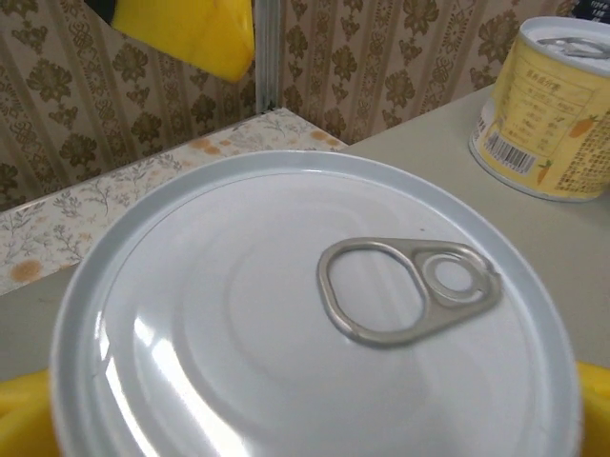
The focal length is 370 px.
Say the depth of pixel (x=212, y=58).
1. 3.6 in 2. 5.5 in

2.

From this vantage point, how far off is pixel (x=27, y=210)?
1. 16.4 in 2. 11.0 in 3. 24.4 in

3.

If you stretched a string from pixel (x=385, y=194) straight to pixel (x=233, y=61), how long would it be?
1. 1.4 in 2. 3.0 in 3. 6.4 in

2.

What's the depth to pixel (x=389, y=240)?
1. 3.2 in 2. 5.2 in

2.

